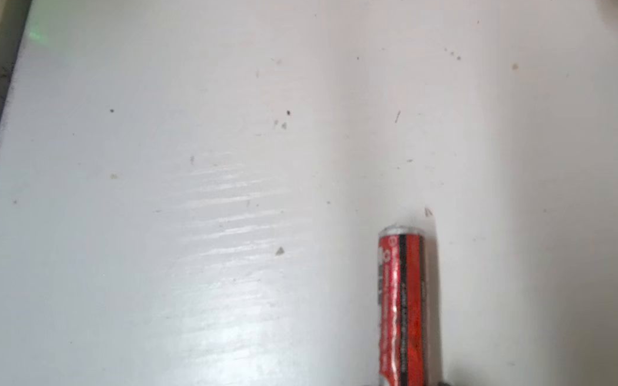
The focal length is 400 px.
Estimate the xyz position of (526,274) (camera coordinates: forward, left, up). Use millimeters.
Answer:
(98, -59, -21)

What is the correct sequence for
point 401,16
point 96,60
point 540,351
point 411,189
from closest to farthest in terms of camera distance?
point 540,351 < point 411,189 < point 401,16 < point 96,60

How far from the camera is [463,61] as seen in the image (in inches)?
4.89

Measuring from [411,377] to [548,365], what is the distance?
36 mm

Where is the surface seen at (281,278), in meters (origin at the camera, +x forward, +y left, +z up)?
(0.115, 0.006, -0.022)

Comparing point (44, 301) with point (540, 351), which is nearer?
point (540, 351)

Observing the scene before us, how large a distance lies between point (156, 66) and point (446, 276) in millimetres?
120

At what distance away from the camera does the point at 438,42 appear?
0.424ft

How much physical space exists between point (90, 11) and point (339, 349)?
15.1cm

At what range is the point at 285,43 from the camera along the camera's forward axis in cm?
14.4

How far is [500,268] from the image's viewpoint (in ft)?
0.33

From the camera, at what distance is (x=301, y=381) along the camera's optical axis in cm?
10.5

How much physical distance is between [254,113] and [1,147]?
8.3 centimetres

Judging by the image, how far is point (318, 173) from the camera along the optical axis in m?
0.12

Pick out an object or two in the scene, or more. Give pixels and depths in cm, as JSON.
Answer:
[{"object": "battery", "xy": [400, 323], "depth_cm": 9.6}]

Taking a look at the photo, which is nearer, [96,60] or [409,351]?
[409,351]

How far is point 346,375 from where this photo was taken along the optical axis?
0.10 metres

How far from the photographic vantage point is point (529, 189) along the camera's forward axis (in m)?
0.10
